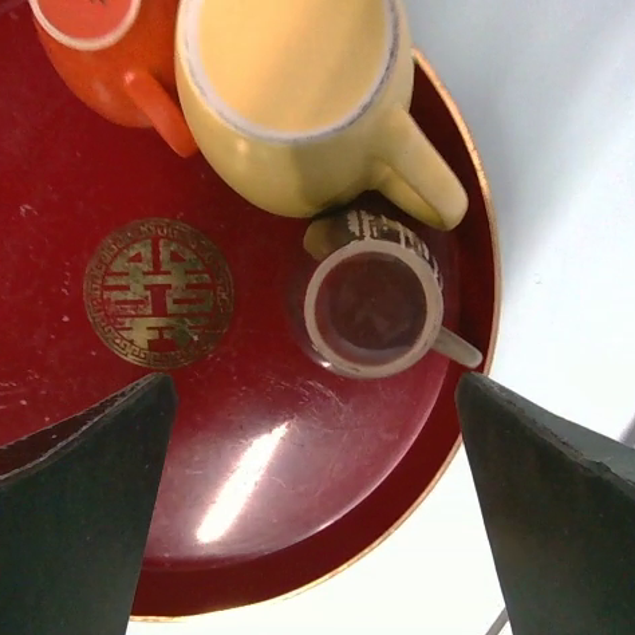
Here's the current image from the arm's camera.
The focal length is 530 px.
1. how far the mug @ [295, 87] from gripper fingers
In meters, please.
0.079
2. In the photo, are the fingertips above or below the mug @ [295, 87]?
below
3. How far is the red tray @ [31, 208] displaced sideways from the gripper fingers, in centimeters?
12.9 to the left
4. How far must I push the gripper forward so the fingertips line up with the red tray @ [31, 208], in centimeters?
10.9
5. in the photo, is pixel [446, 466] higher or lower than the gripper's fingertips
lower
